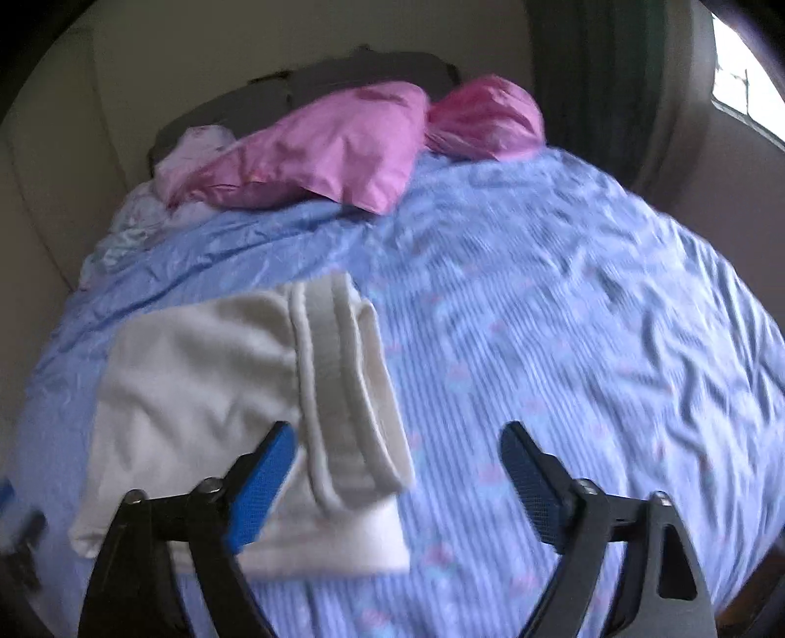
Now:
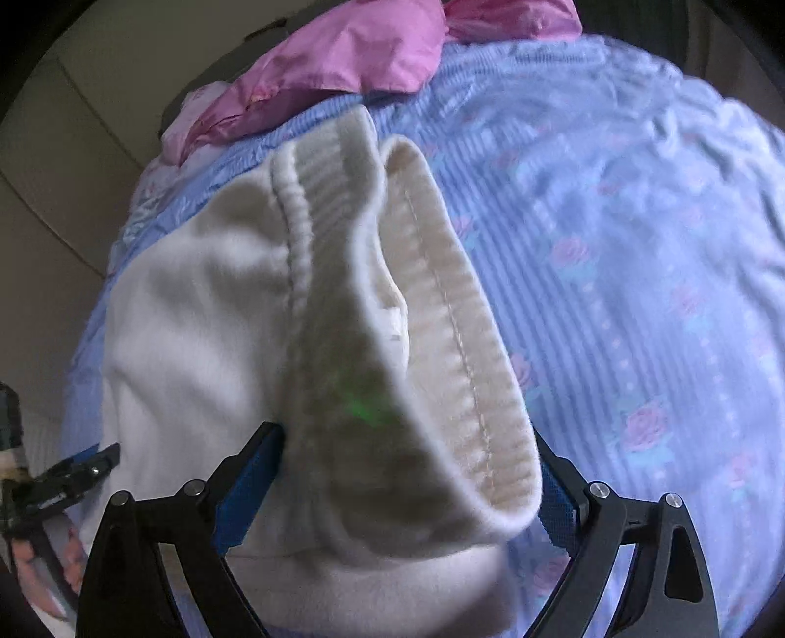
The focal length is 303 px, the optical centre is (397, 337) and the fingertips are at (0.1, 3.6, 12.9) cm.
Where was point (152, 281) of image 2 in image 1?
[178, 342]
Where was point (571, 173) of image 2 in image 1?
[475, 315]
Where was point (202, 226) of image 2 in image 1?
[224, 313]
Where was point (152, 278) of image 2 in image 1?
[178, 340]
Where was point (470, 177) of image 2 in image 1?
[406, 311]
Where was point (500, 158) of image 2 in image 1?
[430, 295]
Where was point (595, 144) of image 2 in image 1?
[502, 287]
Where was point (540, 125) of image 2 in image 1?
[467, 266]
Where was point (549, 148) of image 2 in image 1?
[465, 292]
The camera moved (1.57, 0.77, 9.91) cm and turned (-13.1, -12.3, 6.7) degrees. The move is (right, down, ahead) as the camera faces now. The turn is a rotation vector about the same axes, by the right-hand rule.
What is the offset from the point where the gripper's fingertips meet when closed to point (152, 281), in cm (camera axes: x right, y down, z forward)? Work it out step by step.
In image 1: (178, 342)
Lens distortion: too large to triangulate
Depth by eye ≈ 14.1 cm
Right of the camera ≈ -15.4 cm
Down from the camera ≈ -3.5 cm
Offset = (right, down, depth) - fingertips = (-15.4, -3.5, 14.1) - (0.1, 3.6, 12.9) = (-15.5, -7.1, 1.2) cm
Would the fingertips close on that exact spot? no
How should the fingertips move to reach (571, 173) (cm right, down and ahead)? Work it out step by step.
In image 1: (475, 315)
Lens distortion: too large to triangulate
Depth by eye ≈ 14.1 cm
Right of the camera ≈ 10.5 cm
Down from the camera ≈ -9.9 cm
Offset = (right, down, depth) - fingertips = (10.5, -9.9, 14.1) - (0.1, 3.6, 12.9) = (10.4, -13.5, 1.2) cm
Would the fingertips close on that exact spot? no
